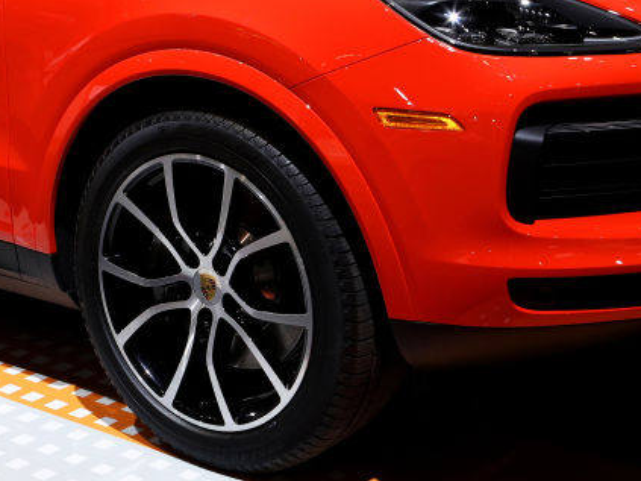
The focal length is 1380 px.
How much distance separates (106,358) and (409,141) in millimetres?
850

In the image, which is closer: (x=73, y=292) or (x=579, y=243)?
(x=579, y=243)

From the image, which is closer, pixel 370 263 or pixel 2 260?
pixel 370 263

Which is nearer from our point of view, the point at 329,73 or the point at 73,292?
the point at 329,73

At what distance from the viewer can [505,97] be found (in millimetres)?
2164

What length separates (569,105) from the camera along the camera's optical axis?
2.20 meters

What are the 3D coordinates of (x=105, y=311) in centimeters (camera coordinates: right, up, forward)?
(-42, -14, 268)

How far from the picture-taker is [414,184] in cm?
222

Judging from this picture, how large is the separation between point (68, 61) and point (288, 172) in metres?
0.55

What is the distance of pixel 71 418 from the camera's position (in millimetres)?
2887

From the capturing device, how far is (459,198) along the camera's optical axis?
220 cm

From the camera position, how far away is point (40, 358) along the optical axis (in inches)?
128

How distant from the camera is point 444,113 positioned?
218cm

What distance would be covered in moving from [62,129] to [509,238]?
921 millimetres

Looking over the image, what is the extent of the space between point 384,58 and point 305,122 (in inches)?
6.8

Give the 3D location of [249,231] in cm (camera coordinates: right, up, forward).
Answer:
(-13, 2, 251)

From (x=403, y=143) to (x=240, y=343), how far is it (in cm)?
58

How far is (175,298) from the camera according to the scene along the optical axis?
2.64 meters

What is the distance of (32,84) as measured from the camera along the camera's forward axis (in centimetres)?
267

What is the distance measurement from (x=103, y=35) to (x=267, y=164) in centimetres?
44

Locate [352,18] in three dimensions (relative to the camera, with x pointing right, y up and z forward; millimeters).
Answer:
(52, 365, 2271)
